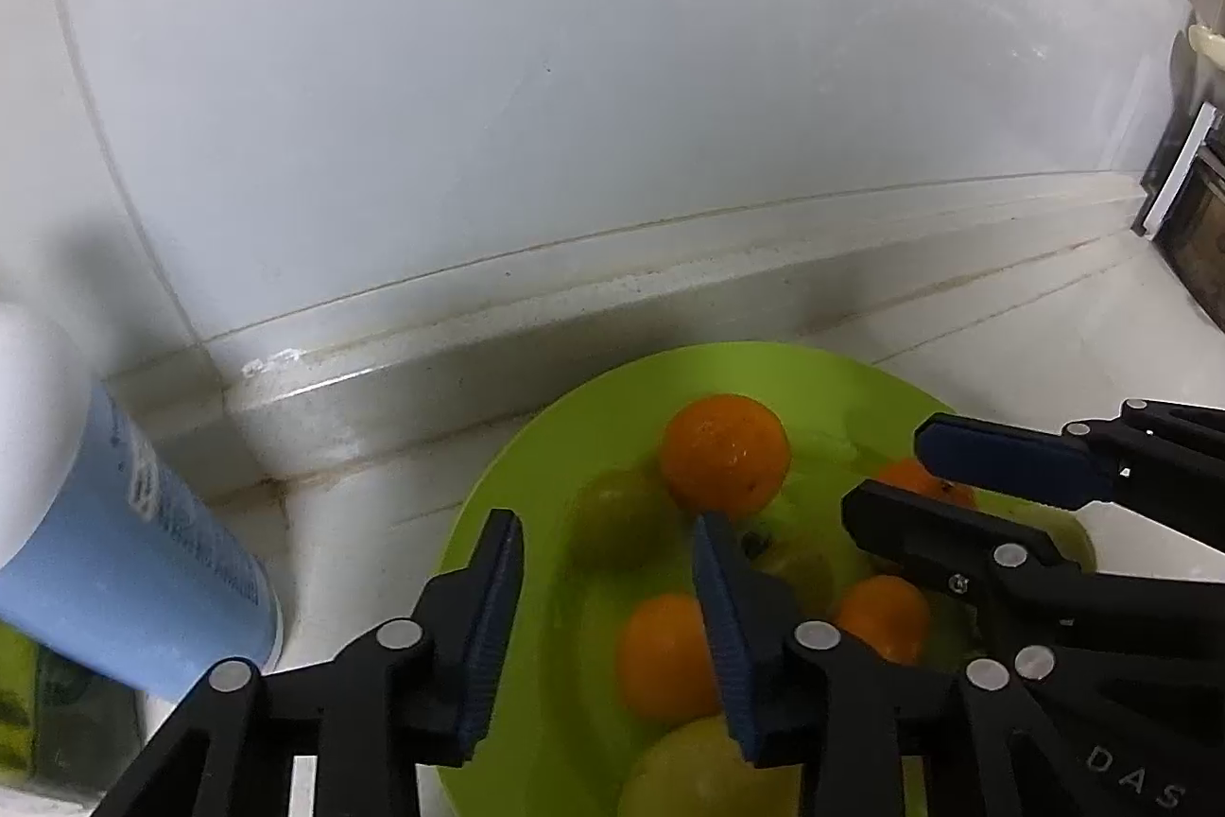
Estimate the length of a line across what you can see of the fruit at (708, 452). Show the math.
Real span ≈ 4.0 cm
Opposite edges: (662, 444), (789, 467)
Span in the image = √((789 − 662)² + (467 − 444)²) = 129 px
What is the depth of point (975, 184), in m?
0.253
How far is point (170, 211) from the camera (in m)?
0.117
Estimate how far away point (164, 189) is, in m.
0.112
